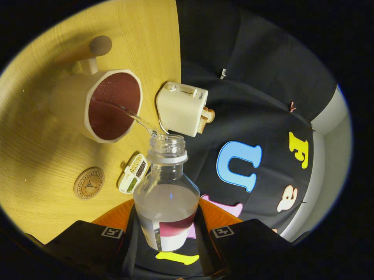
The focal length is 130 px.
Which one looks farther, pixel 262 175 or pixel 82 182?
pixel 262 175

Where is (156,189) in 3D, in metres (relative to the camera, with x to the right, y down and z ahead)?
(-0.023, 0.045, 0.091)

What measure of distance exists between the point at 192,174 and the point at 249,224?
1.991ft

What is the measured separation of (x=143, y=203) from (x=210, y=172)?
2.045 feet

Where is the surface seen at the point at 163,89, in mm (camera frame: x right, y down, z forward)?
(-74, -196, 394)

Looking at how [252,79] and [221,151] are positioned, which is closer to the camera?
[221,151]

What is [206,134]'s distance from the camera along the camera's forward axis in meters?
0.753

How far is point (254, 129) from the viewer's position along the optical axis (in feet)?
2.639

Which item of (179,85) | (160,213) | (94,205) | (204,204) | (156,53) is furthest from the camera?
(179,85)

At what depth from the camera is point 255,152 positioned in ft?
2.427

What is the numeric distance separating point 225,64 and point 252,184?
100.3cm

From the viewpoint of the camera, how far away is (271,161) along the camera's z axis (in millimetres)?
730

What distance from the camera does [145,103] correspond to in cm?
36.3

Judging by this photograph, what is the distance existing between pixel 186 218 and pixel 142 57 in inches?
15.02

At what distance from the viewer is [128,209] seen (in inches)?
3.78

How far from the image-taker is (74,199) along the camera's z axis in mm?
146

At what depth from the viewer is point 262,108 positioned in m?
0.891

